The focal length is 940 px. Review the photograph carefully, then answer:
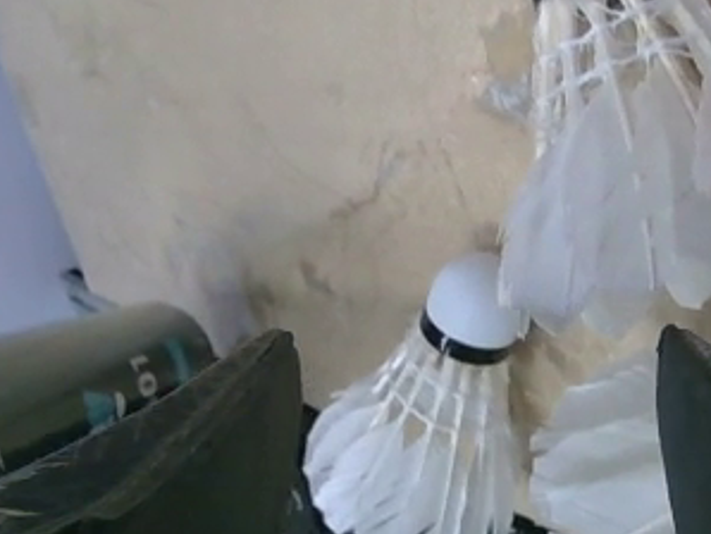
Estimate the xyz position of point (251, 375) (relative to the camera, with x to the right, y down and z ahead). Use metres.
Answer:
(-0.013, 0.014, 0.123)

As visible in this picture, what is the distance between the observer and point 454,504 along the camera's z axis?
25.7cm

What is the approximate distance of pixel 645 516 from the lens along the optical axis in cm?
15.9

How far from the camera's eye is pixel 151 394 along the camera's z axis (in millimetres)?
427

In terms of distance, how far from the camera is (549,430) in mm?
181

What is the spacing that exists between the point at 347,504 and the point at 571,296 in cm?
14.3

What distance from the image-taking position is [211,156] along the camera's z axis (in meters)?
0.410

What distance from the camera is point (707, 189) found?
0.130 m

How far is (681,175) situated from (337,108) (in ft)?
0.588

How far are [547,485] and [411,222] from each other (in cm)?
13.1

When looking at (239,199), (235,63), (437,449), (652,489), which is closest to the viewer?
(652,489)

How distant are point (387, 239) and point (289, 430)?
0.167 metres

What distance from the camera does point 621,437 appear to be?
16.7 cm

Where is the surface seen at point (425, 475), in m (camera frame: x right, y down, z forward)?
(0.019, 0.056, 0.255)

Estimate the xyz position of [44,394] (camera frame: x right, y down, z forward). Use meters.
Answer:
(-0.121, 0.050, 0.391)

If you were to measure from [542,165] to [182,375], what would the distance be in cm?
31.8

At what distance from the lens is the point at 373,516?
0.260 m

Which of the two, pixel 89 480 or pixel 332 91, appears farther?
pixel 332 91

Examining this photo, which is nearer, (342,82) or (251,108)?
(342,82)

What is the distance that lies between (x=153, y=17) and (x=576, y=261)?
1.006ft

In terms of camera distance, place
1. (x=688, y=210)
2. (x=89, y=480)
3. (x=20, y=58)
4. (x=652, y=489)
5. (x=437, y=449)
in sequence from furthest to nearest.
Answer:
(x=20, y=58)
(x=437, y=449)
(x=652, y=489)
(x=688, y=210)
(x=89, y=480)

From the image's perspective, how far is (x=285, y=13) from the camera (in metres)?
0.304

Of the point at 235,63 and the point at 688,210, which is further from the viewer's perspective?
the point at 235,63
